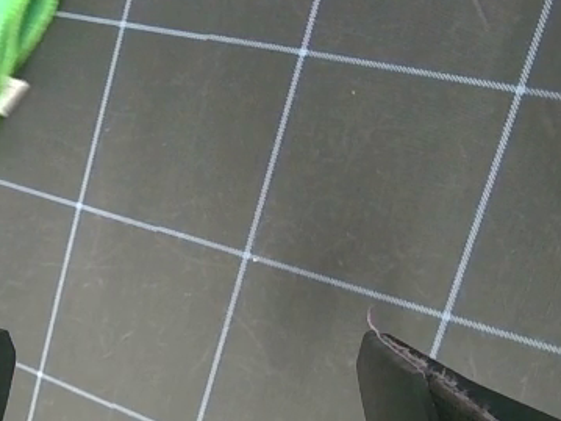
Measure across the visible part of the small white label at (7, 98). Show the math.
True size ≈ 2.3 cm
Opposite edges: (0, 113), (18, 80)
Apparent size = √((18 - 0)² + (113 - 80)²) = 38 px
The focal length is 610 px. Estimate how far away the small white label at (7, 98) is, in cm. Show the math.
Depth = focal length × true size / apparent size = 610 × 2.3 / 38 = 36.9 cm
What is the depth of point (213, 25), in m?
0.332
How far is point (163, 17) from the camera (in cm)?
34.3
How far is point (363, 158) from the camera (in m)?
0.304
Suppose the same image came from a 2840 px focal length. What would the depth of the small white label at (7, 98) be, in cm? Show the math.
Depth = focal length × true size / apparent size = 2840 × 2.3 / 38 = 171.9 cm
